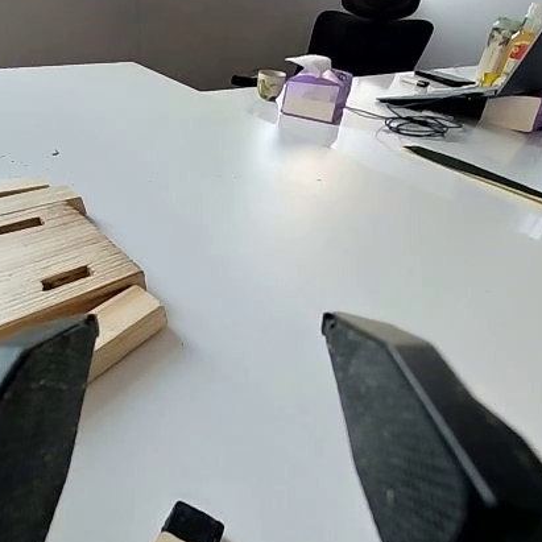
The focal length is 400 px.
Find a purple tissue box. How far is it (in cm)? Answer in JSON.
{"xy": [313, 98], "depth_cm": 70.6}
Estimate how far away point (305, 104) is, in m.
0.716
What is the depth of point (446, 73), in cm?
110.8
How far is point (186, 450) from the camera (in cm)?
20.7
